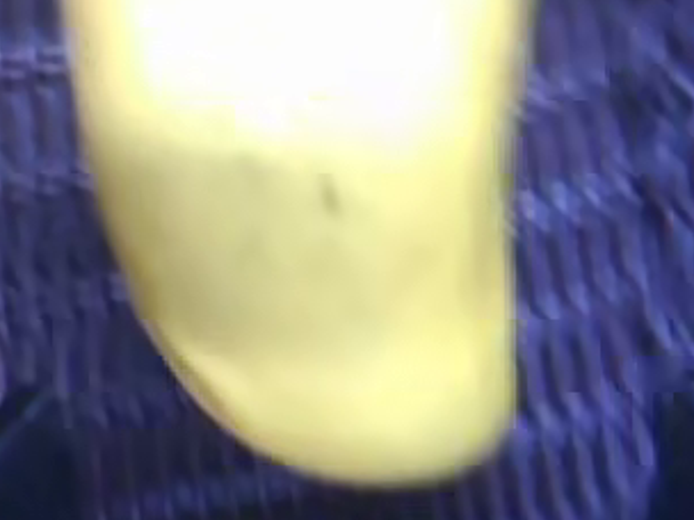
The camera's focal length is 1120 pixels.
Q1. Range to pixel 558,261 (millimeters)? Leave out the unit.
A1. 207

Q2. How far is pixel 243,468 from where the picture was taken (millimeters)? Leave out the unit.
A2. 214

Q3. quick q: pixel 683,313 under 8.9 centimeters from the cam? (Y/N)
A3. N

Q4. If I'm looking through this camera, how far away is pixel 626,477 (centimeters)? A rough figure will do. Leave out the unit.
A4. 22

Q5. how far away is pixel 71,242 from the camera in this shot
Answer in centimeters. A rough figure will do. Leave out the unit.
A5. 20

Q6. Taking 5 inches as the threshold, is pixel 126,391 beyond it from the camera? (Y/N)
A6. Y

